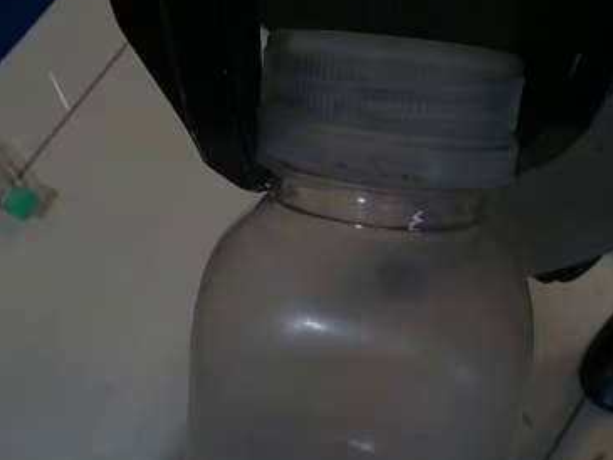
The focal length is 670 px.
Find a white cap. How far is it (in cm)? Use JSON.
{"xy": [378, 111], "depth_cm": 8.0}
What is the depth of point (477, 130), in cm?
8.1
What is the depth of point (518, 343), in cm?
10.3
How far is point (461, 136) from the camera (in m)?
0.081
